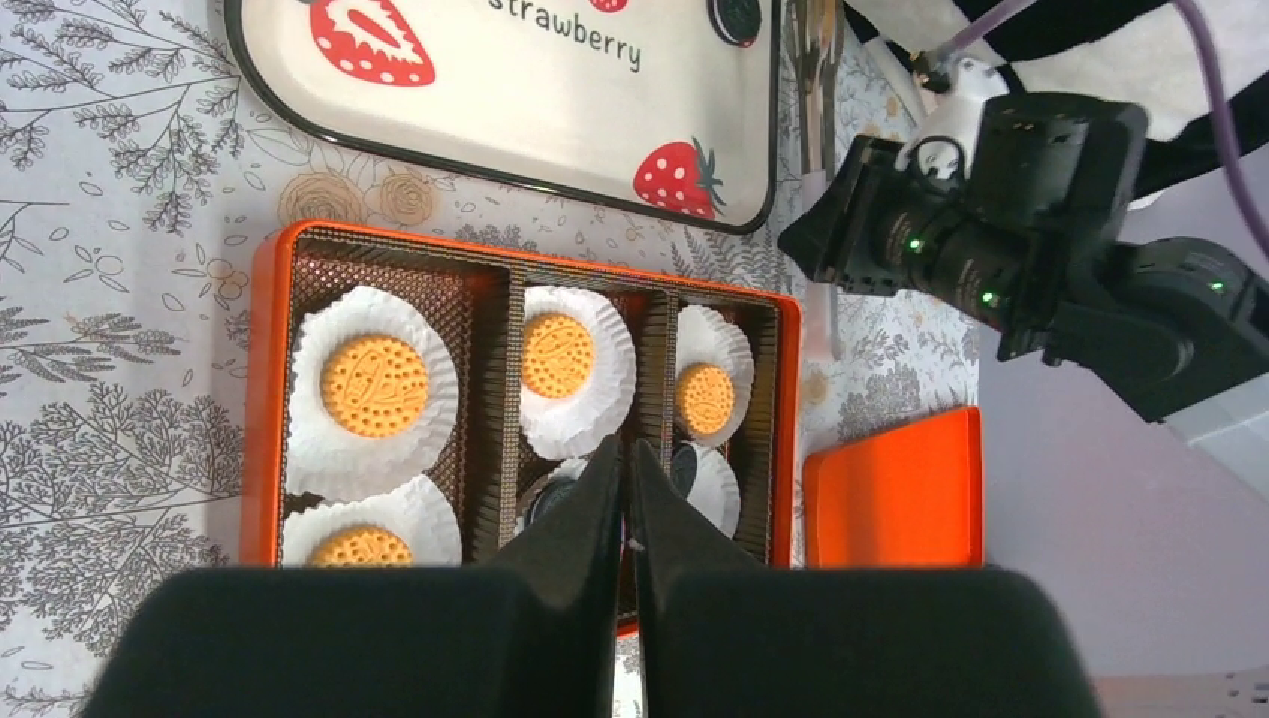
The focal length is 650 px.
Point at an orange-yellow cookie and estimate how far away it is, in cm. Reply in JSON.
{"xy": [376, 373], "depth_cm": 30.3}
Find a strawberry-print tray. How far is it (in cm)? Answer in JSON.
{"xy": [593, 100], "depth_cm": 39.2}
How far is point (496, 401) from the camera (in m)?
0.318
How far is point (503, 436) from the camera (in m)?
0.313
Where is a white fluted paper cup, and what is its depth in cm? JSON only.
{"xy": [350, 467], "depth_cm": 29.9}
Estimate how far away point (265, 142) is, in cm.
28.3
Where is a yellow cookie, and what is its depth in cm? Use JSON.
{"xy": [707, 392], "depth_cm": 44.2}
